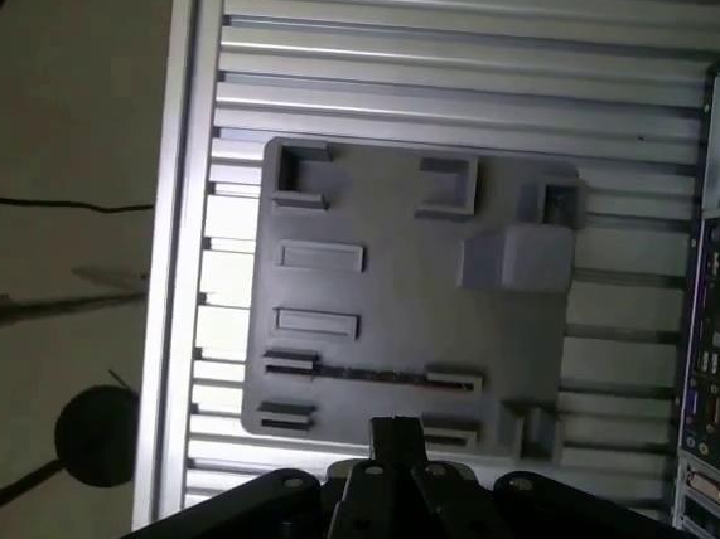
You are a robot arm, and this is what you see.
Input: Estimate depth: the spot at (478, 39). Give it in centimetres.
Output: 34.9
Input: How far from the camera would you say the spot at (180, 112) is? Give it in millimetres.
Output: 350
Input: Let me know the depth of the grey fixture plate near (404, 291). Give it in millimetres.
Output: 340
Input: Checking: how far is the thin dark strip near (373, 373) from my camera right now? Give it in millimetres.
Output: 338
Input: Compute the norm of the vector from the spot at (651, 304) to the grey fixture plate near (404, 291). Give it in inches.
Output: 6.8
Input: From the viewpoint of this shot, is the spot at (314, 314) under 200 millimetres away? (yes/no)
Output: no
